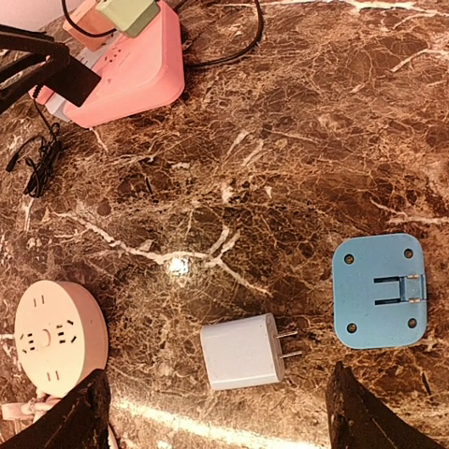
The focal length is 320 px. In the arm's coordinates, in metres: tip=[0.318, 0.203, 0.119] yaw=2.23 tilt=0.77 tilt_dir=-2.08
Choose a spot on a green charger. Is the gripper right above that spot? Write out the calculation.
Green charger: at (130, 16)
Spot straight below the gripper: (270, 351)
Gap right in the picture: about -0.098 m
Gap up in the picture: about 0.265 m
Picture right, in the arm's axes = (cos(yaw), sin(yaw)) = (cos(2.23), sin(2.23)) = (-0.612, 0.790)
Picture up, in the arm's axes = (-sin(yaw), cos(yaw)) = (-0.790, -0.612)
Move = gap right * picture right + gap up * picture up = -0.098 * (-0.612, 0.790) + 0.265 * (-0.790, -0.612) = (-0.149, -0.240) m
Target = tip + move = (0.318, 0.203) + (-0.149, -0.240) = (0.169, -0.037) m
Length of the move = sqrt((-0.149)^2 + (-0.240)^2) = 0.282 m
Lined up (within 0.02 m)? 0.282 >= 0.02, so no
